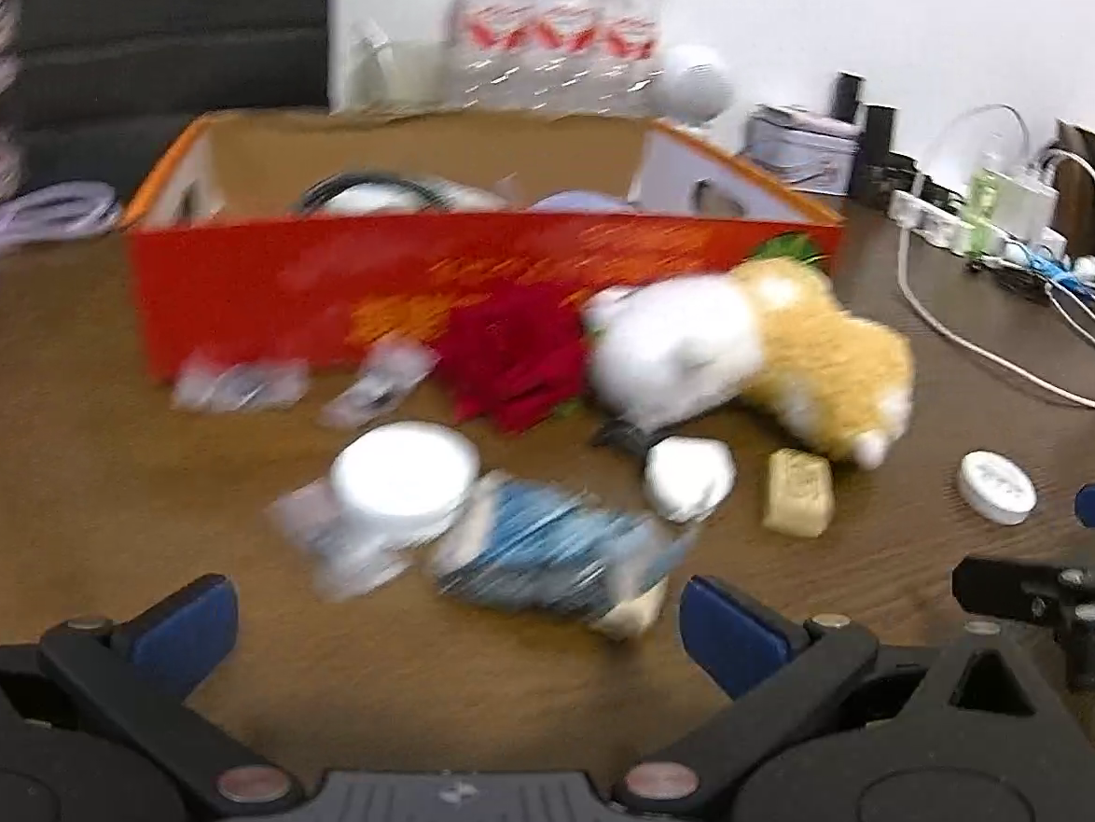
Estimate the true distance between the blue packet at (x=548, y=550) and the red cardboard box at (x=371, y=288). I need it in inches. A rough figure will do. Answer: About 5 in.
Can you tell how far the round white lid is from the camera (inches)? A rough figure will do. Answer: About 9 in.
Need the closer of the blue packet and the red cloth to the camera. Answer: The blue packet.
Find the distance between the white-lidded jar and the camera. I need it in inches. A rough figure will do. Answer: About 8 in.
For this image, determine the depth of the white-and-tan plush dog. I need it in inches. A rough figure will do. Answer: About 10 in.
